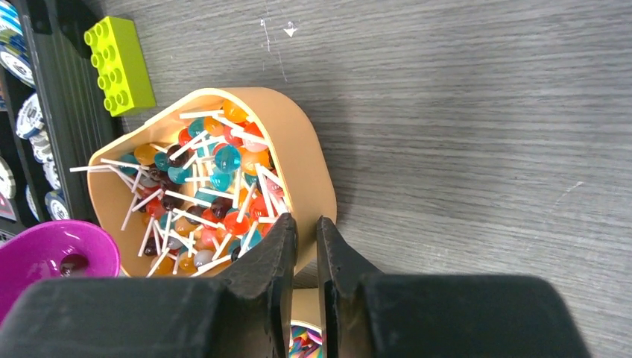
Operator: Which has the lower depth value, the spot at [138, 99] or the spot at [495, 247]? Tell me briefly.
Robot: The spot at [495, 247] is the nearer one.
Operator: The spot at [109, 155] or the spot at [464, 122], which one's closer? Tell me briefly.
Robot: That's the spot at [464, 122].
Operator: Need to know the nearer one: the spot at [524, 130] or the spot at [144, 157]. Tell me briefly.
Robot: Looks like the spot at [524, 130].
